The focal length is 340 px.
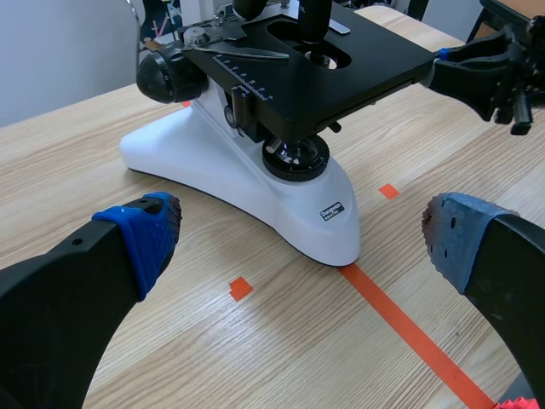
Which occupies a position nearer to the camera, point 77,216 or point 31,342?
point 31,342

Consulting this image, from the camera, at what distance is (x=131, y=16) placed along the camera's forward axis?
1.235m

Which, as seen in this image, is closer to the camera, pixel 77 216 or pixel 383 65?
pixel 383 65

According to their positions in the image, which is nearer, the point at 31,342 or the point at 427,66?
the point at 31,342

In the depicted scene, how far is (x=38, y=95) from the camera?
45.15 inches

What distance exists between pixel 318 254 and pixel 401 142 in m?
0.240

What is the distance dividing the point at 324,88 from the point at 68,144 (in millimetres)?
374

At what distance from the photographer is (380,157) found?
17.46 inches

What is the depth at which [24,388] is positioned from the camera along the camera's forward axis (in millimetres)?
62

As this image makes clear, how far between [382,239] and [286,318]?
139 mm

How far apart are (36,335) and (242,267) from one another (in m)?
0.275

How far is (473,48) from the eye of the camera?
284 mm

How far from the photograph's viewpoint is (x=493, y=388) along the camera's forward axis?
27.6 centimetres

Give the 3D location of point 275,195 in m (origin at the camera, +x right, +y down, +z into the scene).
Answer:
(0.000, -0.014, 0.314)

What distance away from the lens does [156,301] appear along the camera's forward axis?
1.022 feet

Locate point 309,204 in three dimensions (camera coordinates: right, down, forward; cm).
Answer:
(3.1, -0.5, 31.0)

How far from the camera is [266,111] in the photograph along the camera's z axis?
212 millimetres

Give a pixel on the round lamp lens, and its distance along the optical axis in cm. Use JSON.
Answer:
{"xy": [295, 158], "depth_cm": 30.6}
